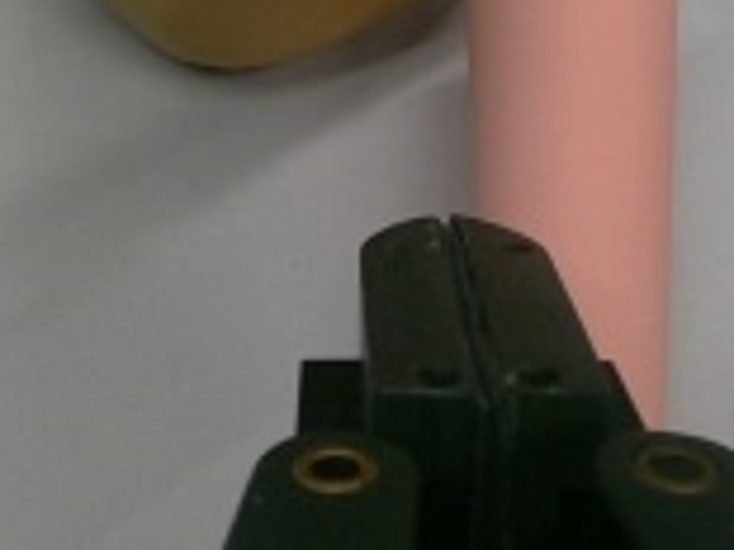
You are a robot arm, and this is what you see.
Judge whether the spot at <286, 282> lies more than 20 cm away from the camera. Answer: No
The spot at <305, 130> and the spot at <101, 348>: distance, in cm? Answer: Approx. 4.7 cm
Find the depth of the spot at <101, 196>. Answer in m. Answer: Approx. 0.157 m
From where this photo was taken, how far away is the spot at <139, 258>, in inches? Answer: Approx. 6.0 in
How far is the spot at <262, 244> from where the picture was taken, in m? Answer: Approx. 0.156 m
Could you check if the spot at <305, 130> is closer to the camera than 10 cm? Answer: No
